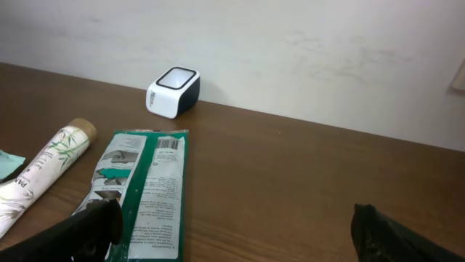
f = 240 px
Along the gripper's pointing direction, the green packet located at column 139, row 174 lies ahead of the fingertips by 207 mm.
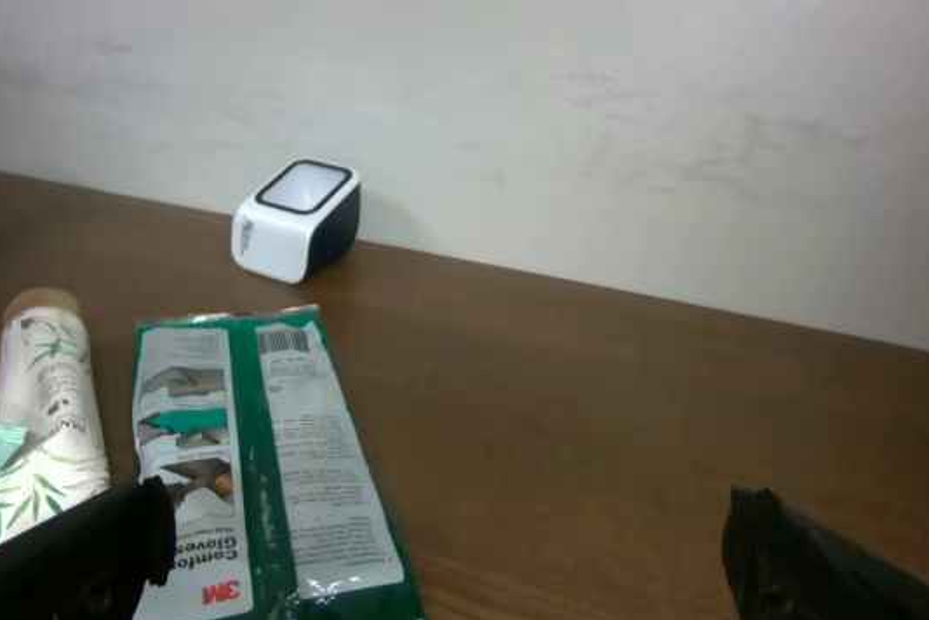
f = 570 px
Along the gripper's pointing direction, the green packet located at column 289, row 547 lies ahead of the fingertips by 127 mm.
